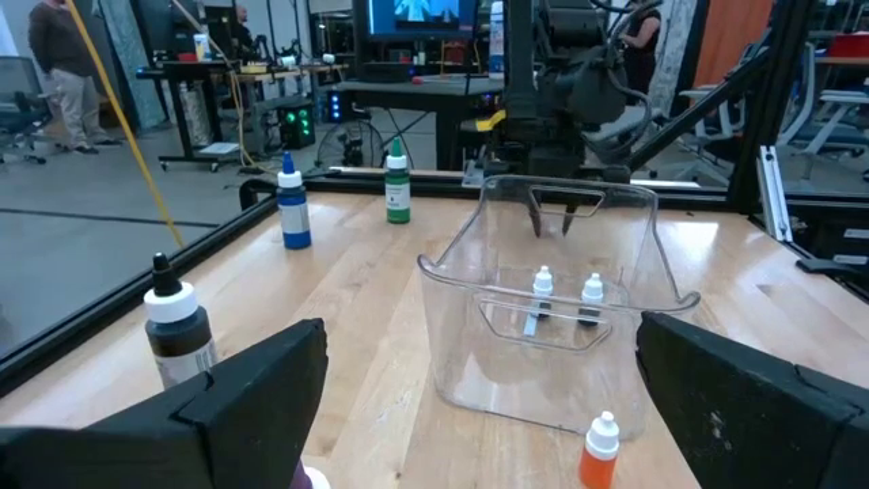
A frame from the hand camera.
From the camera's point of view, which way should the gripper move to get away from the orange bottle at pixel (602, 436), left or right?

left

On which side of the orange bottle at pixel (602, 436), right or left as the camera sees it, should a brace go so it doesn't tip when the gripper pushes it sideways?

right

